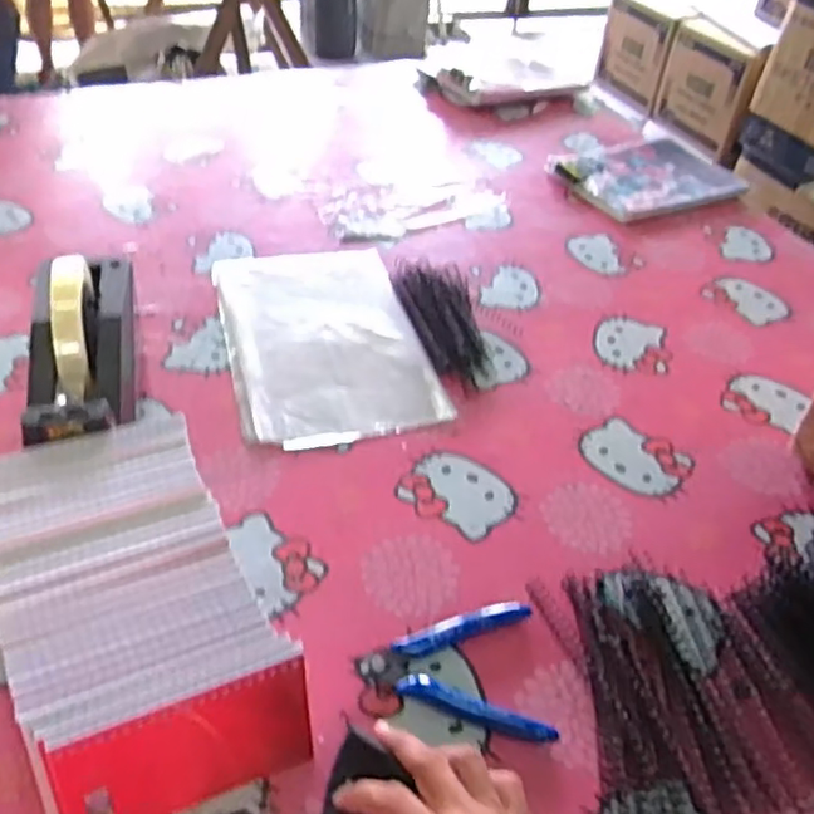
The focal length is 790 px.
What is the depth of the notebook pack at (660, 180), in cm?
103.6
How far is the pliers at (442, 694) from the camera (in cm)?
50.0
